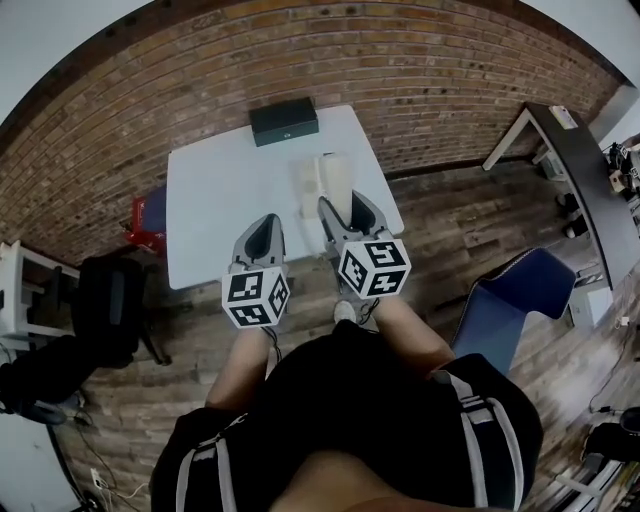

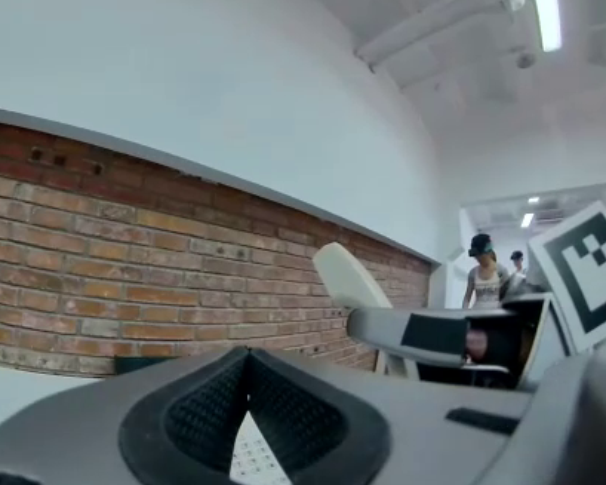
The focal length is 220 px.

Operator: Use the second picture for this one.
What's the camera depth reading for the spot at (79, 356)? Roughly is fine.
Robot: 16 inches from the camera.
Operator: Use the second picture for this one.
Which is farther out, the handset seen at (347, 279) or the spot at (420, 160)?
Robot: The farther one is the spot at (420, 160).
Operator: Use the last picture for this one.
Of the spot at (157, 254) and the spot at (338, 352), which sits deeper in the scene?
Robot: The spot at (338, 352) is the farther one.
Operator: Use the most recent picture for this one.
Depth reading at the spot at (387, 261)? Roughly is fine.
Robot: I'd say 68 inches.
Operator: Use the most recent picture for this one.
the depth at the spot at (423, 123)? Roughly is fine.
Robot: The depth is 104 inches.
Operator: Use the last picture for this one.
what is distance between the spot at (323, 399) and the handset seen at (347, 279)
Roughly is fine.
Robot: approx 5 inches
